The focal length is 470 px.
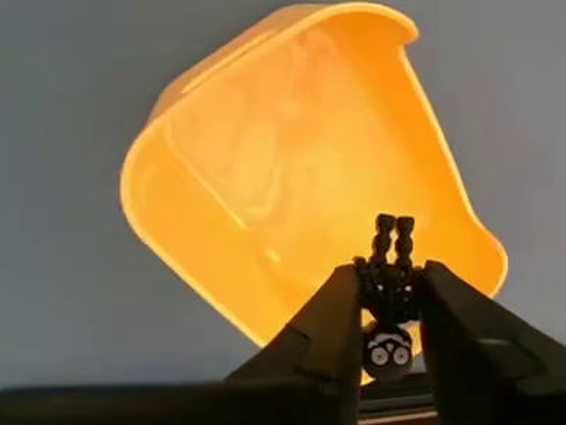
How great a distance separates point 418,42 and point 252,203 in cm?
10.1

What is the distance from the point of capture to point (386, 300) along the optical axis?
0.099 m

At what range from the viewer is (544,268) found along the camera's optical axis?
0.987 feet

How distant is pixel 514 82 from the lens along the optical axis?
220mm

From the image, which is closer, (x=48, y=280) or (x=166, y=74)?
(x=166, y=74)

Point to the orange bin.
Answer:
(301,172)

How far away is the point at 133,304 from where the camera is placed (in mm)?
237

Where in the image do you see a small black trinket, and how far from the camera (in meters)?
(387, 268), 0.101 meters

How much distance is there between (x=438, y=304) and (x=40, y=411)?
0.068 metres

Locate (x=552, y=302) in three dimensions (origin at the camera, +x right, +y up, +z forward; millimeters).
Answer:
(196, -66, 323)

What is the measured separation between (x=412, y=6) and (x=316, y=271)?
133 millimetres

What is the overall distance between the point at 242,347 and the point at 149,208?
139 millimetres

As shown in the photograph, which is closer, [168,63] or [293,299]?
[168,63]

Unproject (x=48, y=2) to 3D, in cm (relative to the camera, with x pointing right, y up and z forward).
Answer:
(-7.6, 6.9, 16.5)

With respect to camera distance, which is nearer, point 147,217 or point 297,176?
point 147,217

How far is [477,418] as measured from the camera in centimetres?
7.0

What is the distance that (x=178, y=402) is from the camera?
3.6 cm

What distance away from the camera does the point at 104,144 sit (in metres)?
0.193

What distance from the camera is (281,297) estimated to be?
0.755ft
